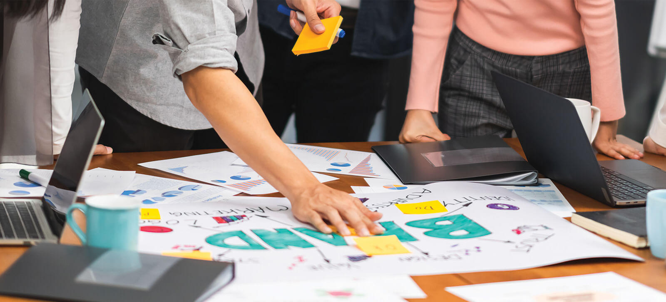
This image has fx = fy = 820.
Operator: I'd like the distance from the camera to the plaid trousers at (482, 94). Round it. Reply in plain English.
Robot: The camera is separated from the plaid trousers at (482, 94) by 2.0 m.
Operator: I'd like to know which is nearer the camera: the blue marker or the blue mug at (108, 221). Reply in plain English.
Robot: Looking at the blue marker and the blue mug at (108, 221), what sits nearer the lens is the blue mug.
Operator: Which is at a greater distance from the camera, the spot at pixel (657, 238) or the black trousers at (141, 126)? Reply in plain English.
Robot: For the spot at pixel (657, 238) versus the black trousers at (141, 126), the deeper object is the black trousers at (141, 126).
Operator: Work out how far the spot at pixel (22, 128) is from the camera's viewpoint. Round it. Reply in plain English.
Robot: The distance from the camera to the spot at pixel (22, 128) is 1.6 m.
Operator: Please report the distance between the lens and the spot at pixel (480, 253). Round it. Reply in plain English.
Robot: The spot at pixel (480, 253) appears at a camera distance of 1.3 m.
